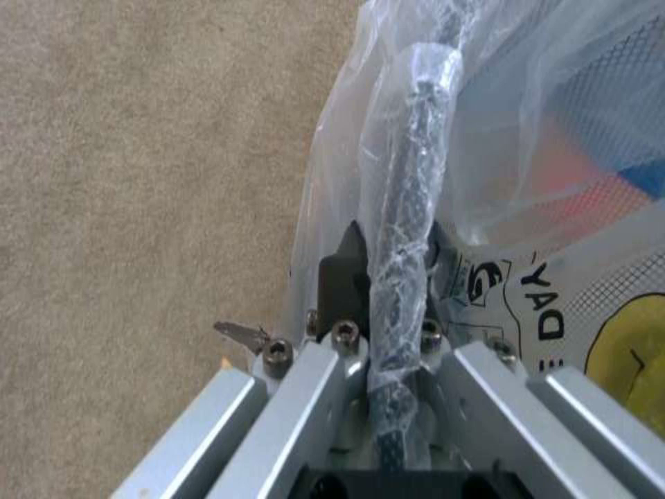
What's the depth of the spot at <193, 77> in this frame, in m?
0.419 metres.
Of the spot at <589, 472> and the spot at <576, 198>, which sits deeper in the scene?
The spot at <576, 198>.
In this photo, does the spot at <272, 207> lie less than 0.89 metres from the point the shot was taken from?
Yes.
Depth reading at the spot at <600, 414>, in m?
0.072 metres.
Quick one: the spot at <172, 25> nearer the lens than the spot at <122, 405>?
No.
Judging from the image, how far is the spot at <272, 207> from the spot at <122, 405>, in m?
0.221 metres.
